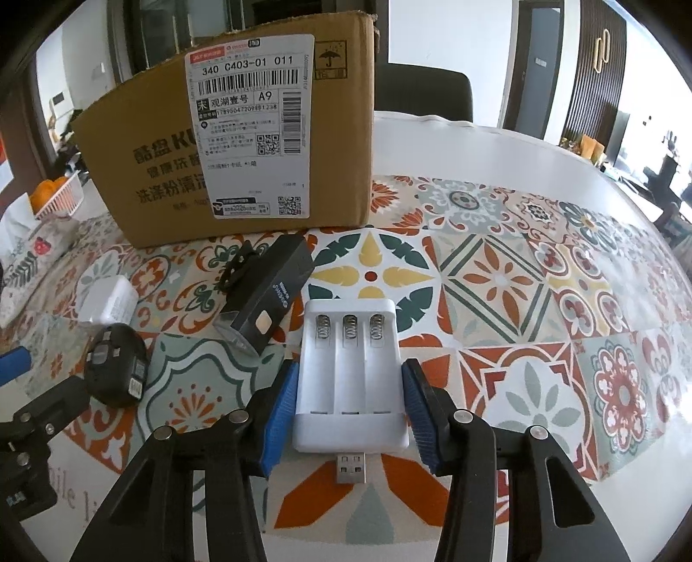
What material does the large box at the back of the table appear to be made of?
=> Corrugated cardboard
What's the camera's distance to the spot at (268, 294)? Use a full sentence.
=> The distance between the lens and the spot at (268, 294) is 5.3 inches.
Find which of pixel (442, 82) and pixel (269, 81) lies farther from the camera. Use a full sentence.
=> Checking pixel (442, 82) against pixel (269, 81), the farther from the camera turns out to be pixel (442, 82).
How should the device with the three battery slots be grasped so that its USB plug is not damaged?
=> By the sides of its body
How far into the scene is the dark chair at (426, 93), counting from the camera? Use a full sentence.
=> The scene depth at the dark chair at (426, 93) is 20.3 inches.
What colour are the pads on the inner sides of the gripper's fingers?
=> The pads are blue.
